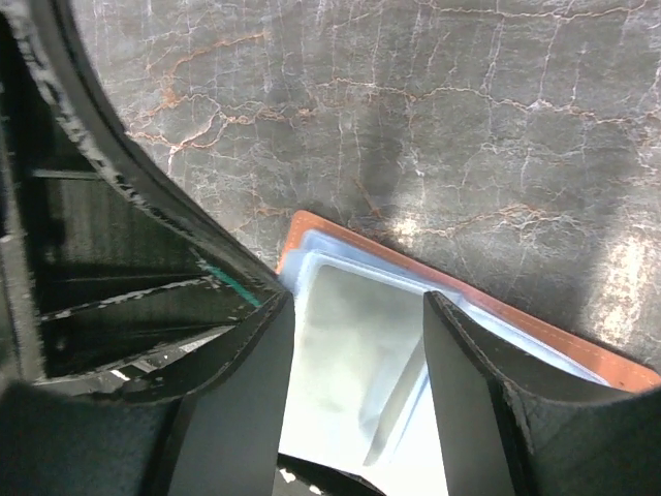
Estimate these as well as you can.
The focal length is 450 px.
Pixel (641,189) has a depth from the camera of 14.5 cm.
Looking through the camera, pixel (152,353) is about 14.5 cm away.
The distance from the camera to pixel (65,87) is 9.8 cm.
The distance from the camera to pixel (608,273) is 15.2 cm.
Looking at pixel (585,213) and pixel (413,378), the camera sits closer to pixel (585,213).
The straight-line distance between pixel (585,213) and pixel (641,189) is 1.9 cm.
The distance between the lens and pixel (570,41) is 15.2 cm.
